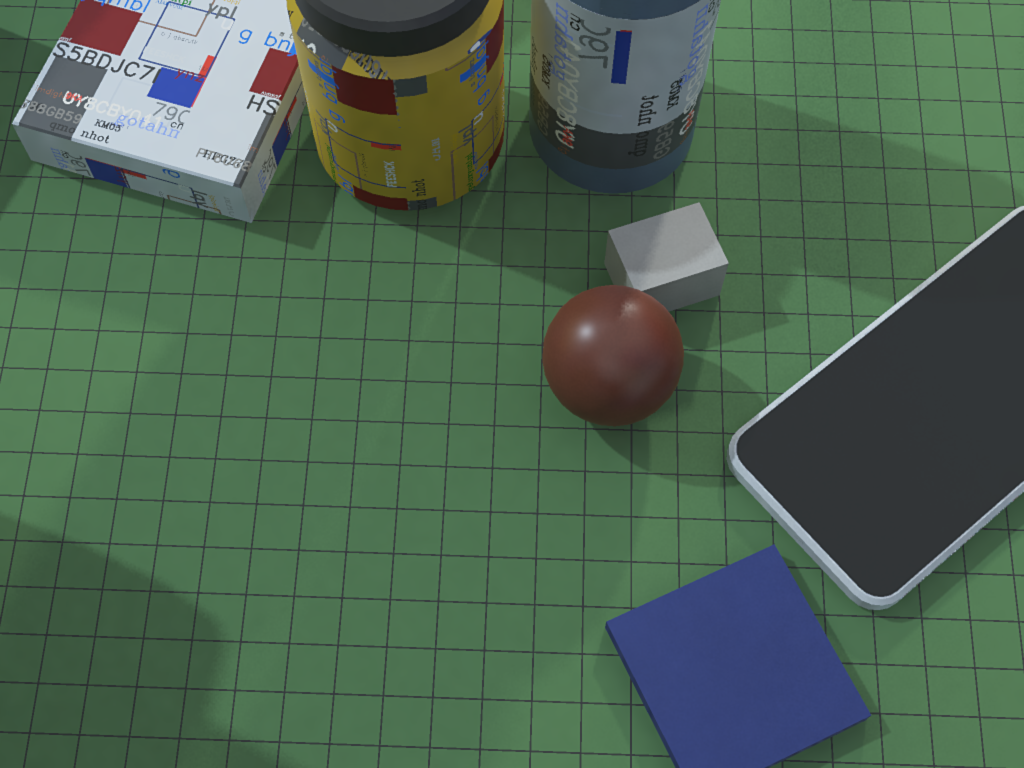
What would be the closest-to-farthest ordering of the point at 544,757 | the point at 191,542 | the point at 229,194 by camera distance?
1. the point at 544,757
2. the point at 191,542
3. the point at 229,194

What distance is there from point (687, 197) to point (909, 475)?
0.120 metres

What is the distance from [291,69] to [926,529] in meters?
0.251

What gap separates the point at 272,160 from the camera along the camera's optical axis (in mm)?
489

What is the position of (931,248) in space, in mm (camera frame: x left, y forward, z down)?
(-139, 484, -45)

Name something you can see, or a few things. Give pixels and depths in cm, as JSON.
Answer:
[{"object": "tile", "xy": [737, 668], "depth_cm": 41.8}]

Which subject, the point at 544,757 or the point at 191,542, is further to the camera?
the point at 191,542

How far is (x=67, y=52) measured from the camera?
488mm

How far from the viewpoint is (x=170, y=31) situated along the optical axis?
19.35 inches

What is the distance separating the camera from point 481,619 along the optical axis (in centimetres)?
43.1

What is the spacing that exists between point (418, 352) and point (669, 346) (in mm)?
85

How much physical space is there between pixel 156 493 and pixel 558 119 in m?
0.172

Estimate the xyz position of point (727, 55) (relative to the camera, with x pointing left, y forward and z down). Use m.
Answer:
(-0.076, 0.516, -0.116)

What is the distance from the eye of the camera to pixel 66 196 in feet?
1.612

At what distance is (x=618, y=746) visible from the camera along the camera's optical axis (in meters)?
0.415

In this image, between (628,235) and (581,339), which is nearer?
(581,339)

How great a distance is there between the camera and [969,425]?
448mm

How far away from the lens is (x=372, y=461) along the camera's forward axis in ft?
1.481
